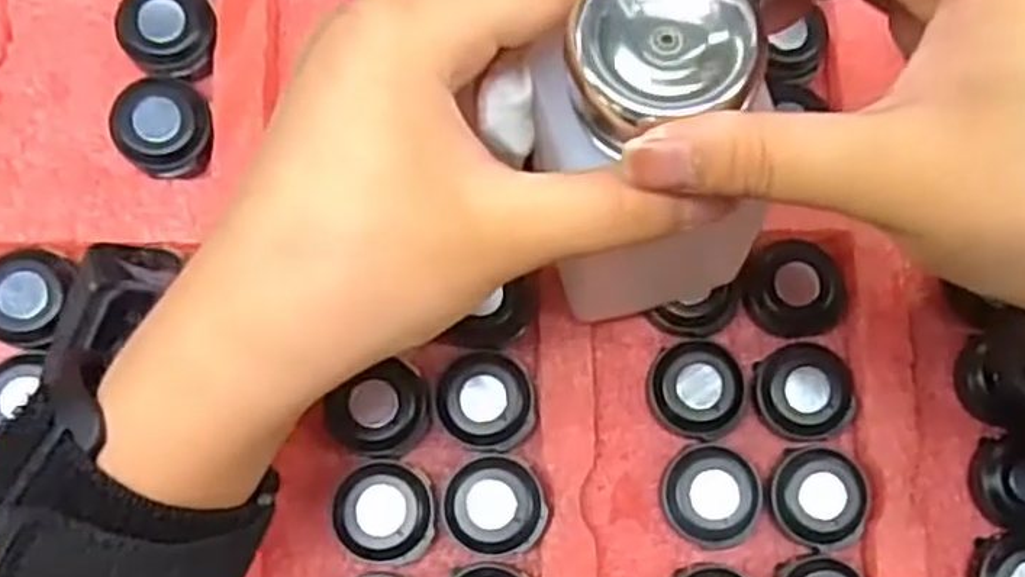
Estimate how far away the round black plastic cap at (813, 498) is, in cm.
28.1
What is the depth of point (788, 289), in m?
0.279
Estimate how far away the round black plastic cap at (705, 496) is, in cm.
27.8
